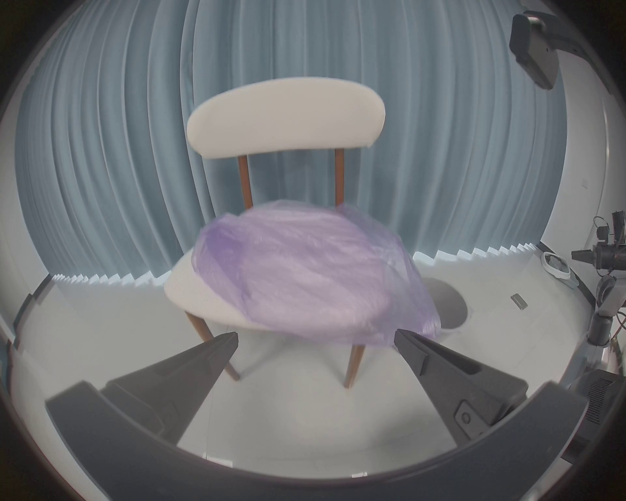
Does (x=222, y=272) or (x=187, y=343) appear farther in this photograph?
(x=187, y=343)

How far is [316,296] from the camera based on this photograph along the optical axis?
204mm

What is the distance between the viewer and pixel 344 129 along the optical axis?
0.355m

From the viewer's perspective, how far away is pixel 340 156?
1.466 ft

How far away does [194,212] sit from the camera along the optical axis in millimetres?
679

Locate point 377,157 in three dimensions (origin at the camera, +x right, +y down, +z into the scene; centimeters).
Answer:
(27.0, -39.7, 62.7)

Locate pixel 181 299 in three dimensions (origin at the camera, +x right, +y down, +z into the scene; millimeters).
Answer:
(-215, 78, 228)

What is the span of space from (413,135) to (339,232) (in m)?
0.661

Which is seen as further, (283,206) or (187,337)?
(187,337)

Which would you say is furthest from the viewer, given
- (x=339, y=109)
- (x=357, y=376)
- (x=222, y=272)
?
(x=357, y=376)

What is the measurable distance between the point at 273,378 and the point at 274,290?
0.471 metres

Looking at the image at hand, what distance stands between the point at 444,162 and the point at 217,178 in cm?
105.1

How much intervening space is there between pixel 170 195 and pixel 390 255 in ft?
2.778

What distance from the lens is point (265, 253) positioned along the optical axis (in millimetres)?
273

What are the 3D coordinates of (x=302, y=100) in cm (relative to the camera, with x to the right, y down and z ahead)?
(-2.4, -36.4, 32.3)

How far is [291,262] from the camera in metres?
0.256

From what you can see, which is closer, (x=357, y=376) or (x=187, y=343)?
(x=357, y=376)

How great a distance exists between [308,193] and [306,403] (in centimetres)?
73.5

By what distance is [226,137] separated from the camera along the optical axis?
34.8 cm

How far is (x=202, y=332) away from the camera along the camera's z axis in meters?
0.306

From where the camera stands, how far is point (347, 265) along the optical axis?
25.3cm

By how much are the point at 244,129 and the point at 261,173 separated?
24.7 cm

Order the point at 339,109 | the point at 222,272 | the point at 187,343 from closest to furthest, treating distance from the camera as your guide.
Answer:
the point at 222,272 → the point at 339,109 → the point at 187,343
